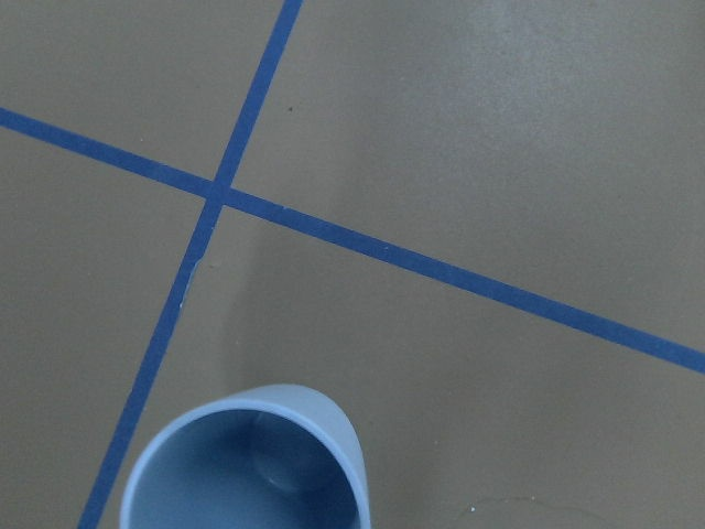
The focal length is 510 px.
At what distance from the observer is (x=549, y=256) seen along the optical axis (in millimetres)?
262

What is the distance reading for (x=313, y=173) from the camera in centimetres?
27.2

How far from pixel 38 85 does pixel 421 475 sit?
0.977ft

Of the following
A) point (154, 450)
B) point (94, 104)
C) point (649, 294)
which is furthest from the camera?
point (94, 104)

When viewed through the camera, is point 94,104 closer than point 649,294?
No

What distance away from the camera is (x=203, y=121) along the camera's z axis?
10.93 inches

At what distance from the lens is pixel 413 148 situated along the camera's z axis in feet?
0.886

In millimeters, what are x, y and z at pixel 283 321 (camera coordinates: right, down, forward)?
(-36, 31, 267)

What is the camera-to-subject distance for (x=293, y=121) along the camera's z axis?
27.5cm

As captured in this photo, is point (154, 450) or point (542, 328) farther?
point (542, 328)

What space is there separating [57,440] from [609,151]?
32.8 cm

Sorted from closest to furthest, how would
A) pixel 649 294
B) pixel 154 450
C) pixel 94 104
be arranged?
1. pixel 154 450
2. pixel 649 294
3. pixel 94 104

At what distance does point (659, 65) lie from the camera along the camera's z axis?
10.49 inches

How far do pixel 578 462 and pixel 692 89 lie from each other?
0.201 meters

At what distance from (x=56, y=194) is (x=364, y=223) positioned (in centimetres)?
17.0

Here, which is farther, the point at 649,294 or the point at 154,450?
the point at 649,294

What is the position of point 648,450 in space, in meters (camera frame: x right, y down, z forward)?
(0.147, 0.093, 0.252)

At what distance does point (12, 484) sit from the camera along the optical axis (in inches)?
10.58

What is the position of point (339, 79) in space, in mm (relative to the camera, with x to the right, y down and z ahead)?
(-7, -99, 275)

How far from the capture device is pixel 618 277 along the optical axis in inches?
10.21

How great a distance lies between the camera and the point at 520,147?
267 millimetres

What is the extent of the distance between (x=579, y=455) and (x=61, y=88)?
0.340 metres
